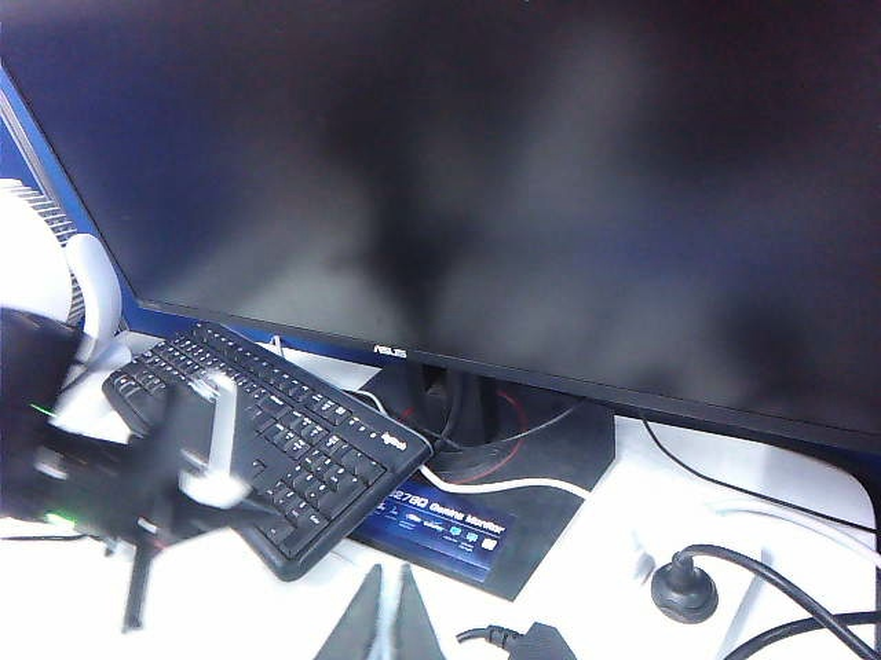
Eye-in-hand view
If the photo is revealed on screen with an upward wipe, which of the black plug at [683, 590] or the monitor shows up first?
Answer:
the black plug
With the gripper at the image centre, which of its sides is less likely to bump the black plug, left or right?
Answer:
left
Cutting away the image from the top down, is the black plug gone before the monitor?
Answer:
no
